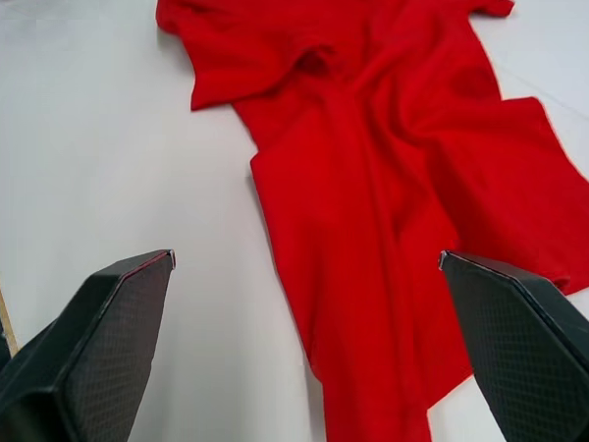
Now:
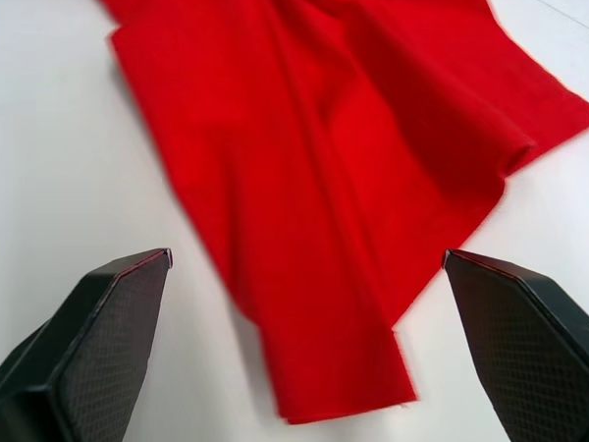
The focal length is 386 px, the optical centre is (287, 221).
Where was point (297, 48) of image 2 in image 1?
[384, 171]
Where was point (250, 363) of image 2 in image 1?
[312, 411]
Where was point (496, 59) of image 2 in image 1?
[560, 192]
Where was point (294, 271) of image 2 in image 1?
[354, 349]
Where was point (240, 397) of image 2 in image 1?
[301, 434]
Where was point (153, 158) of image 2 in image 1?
[266, 246]
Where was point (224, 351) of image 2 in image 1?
[295, 398]
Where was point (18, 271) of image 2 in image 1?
[169, 313]
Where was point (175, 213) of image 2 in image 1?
[275, 290]
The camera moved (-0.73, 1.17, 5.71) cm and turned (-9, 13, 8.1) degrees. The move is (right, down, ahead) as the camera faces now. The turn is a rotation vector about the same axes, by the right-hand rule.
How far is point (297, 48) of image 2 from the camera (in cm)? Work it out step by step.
In image 1: (384, 171)
Lens distortion: small
Without the rotation = (384, 171) rotated by (9, -13, -8.1) degrees = (284, 103)
Shift in y = 103 - 48 = 55 px
Pixels from centre = 103 - 221 = -118 px
Depth = (focal length * move down - pixels from centre * move ahead) / shift = (386 * 1.17 - (-118) * 5.71) / 55 = (451.62 - (-673.78)) / 55 = 1125.4 / 55 = 20.5 cm
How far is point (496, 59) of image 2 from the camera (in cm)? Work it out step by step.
In image 1: (560, 192)
Lens distortion: small
Without the rotation = (560, 192) rotated by (9, -13, -8.1) degrees = (441, 108)
Shift in x = 441 - 496 = -55 px
Pixels from centre = 441 - 287 = 154 px
Depth = (focal length * move right - pixels from centre * move ahead) / shift = (386 * (-0.73) - 154 * 5.71) / (-55) = (-281.78 - 879.34) / (-55) = -1161.12 / (-55) = 21.1 cm
